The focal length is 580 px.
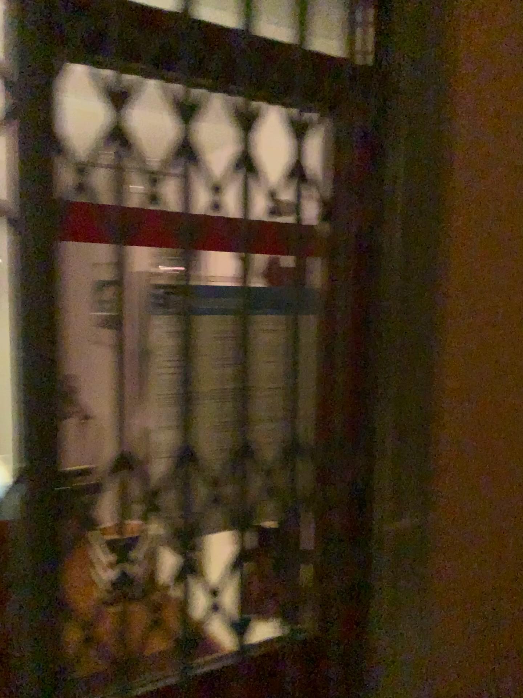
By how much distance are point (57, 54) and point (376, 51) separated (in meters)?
0.78

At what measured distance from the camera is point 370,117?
140cm

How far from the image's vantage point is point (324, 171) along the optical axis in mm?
1357

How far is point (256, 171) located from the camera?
6.74 feet

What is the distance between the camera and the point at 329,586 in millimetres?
1442

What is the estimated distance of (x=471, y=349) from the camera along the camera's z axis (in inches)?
59.7

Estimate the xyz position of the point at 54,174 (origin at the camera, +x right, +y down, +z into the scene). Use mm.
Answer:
(-364, -295, 1028)

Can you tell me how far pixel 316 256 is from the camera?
1367mm

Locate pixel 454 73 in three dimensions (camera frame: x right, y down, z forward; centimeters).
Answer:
(46, -64, 138)

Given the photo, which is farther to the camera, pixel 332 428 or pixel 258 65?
pixel 332 428

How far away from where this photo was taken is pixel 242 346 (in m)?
1.39

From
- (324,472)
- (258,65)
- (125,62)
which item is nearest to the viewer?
(125,62)

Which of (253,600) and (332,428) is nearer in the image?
(253,600)

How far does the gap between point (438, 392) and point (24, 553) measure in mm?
990

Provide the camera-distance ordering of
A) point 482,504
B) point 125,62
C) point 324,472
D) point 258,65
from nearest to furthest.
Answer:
point 125,62
point 258,65
point 324,472
point 482,504

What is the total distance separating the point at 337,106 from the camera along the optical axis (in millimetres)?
1380

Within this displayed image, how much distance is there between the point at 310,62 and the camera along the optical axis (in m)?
1.30

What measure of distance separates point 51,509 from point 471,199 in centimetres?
120

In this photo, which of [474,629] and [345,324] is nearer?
[345,324]

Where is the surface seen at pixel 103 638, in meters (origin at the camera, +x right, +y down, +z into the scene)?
(-0.30, 0.57, 1.12)

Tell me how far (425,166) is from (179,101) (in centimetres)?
82

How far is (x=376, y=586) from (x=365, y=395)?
1.62 ft

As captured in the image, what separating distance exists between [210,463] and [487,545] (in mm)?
853
